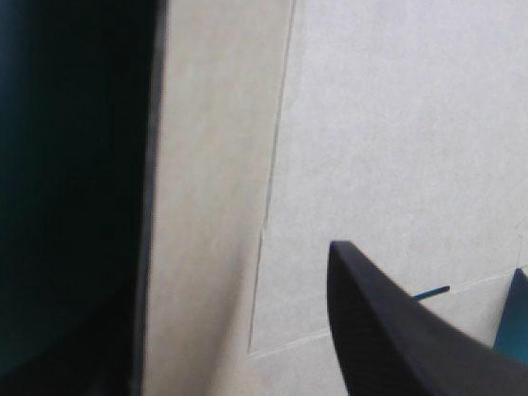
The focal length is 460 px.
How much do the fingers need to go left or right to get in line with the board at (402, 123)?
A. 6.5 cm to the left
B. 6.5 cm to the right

B

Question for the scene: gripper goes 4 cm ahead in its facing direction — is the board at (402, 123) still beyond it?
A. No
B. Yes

B

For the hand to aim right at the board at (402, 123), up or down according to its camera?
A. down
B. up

B

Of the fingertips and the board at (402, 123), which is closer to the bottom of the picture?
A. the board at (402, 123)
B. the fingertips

B

